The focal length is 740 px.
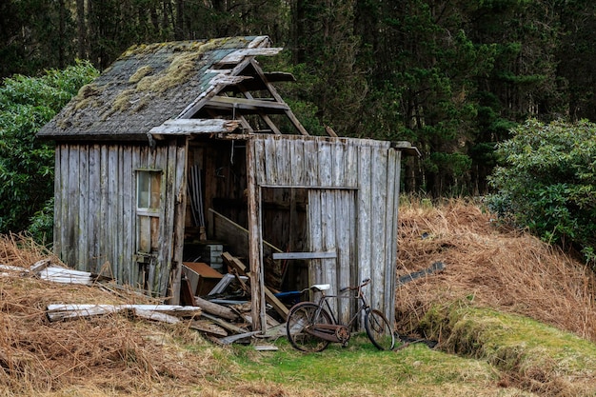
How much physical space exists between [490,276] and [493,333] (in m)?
2.94

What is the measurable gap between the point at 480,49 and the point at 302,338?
17625 millimetres

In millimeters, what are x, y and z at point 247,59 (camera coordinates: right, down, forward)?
(-805, -2197, 11625)

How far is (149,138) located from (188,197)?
3.43 metres

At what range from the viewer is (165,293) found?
10633 mm

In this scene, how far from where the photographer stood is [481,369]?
969cm

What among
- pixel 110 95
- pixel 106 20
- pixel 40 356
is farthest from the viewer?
pixel 106 20

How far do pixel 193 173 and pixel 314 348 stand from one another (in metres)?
4.83

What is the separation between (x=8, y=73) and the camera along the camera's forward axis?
22.6 meters

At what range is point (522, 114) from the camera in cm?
2841

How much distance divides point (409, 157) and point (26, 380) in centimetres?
2142

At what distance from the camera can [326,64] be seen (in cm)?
2361

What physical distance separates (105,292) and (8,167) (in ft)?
19.8

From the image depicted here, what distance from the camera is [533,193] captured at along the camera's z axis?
613 inches

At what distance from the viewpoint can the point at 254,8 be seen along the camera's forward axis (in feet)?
80.1

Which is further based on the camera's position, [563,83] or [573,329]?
[563,83]

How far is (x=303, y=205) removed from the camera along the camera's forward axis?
12.6 m

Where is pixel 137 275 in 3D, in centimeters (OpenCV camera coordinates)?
(-246, 118, 1126)

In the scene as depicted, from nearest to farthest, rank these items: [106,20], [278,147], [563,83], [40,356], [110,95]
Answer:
[40,356]
[278,147]
[110,95]
[106,20]
[563,83]

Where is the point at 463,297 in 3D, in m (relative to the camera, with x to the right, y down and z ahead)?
(2.90, 1.74, 12.90)

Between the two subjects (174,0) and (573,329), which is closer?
(573,329)

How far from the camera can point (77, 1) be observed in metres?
25.7

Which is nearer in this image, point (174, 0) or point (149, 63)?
point (149, 63)
